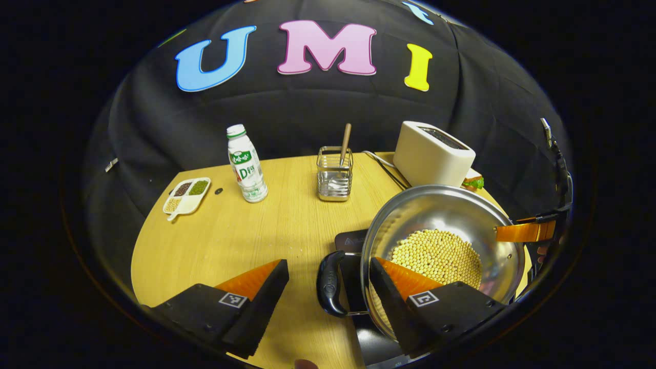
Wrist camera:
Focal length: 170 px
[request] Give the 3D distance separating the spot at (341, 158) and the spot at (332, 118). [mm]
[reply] Around 300 mm.
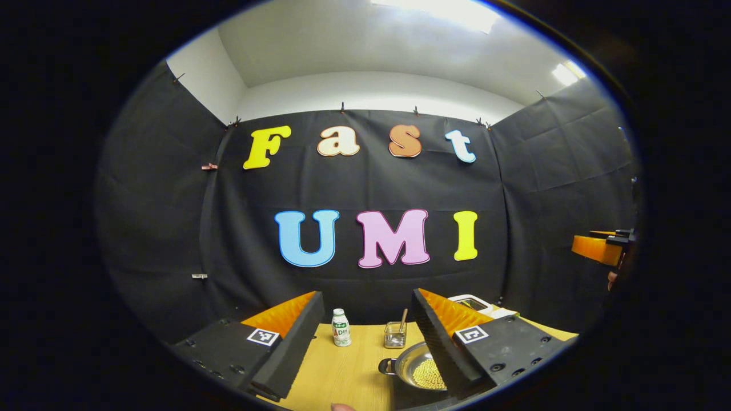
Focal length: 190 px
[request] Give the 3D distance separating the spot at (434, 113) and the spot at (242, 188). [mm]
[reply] Around 1381 mm.
